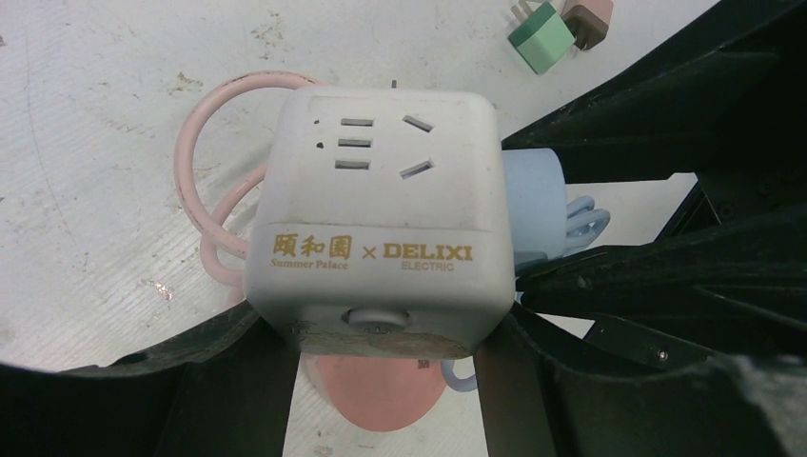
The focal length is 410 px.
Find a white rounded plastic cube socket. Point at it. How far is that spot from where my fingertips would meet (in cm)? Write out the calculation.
Where the fingertips would meet: at (387, 280), depth ≈ 14.9 cm
White rounded plastic cube socket: at (379, 278), depth ≈ 7.8 cm
Forward = object depth − fingertip depth = 7.8 − 14.9 = -7.1 cm
Right of the fingertips ≈ 0.1 cm
Down from the fingertips ≈ -0.8 cm
Straight-line distance = √(forward² + right² + down²) = √((-7.1)² + 0.1² + (-0.8)²) = 7.1 cm
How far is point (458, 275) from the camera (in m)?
0.079
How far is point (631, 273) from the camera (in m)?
0.094
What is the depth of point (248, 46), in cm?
28.4
